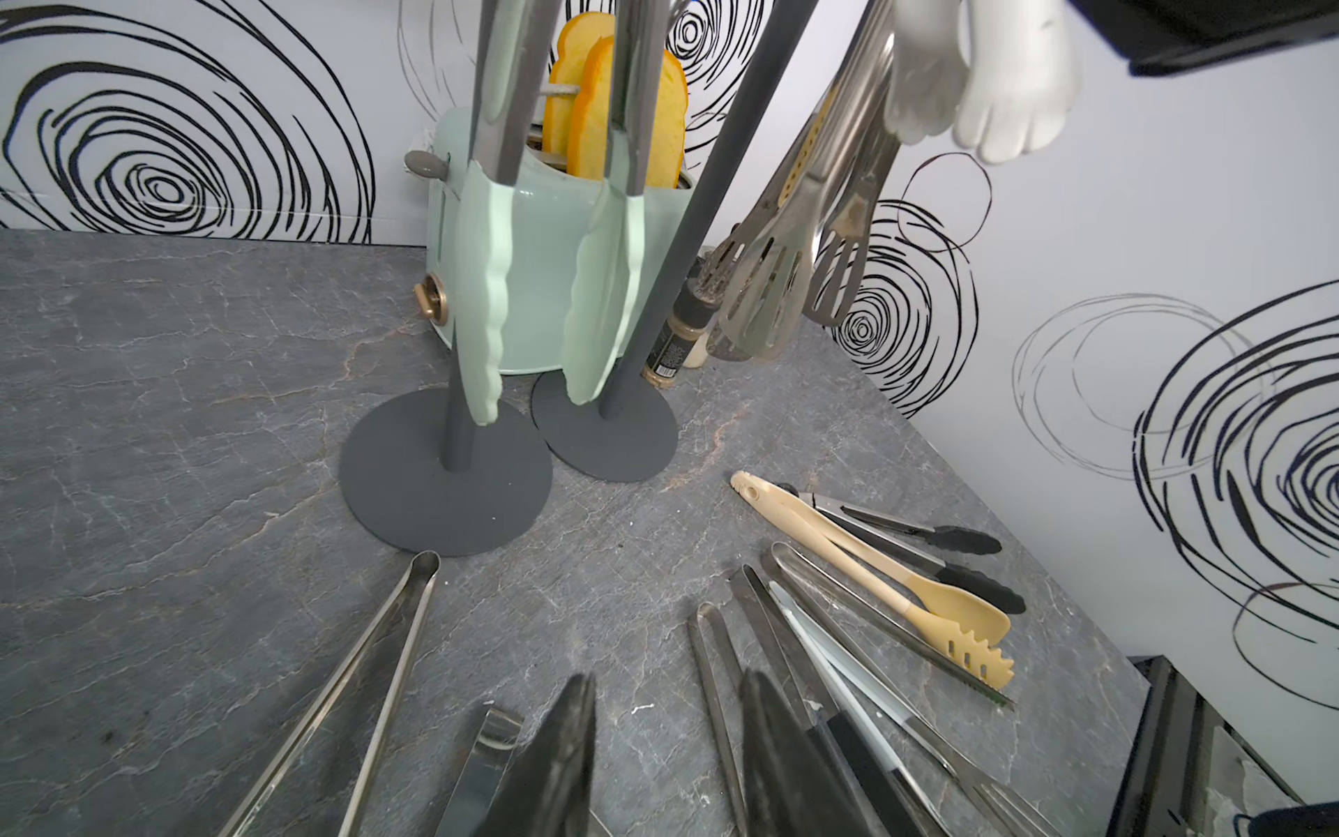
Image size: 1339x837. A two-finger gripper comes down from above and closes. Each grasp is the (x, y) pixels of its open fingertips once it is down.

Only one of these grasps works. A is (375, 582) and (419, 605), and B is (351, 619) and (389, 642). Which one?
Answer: B

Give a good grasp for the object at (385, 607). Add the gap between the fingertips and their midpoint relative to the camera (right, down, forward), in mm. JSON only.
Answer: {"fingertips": [[335, 634], [385, 657]], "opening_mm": 28, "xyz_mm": [-165, 113, 253]}

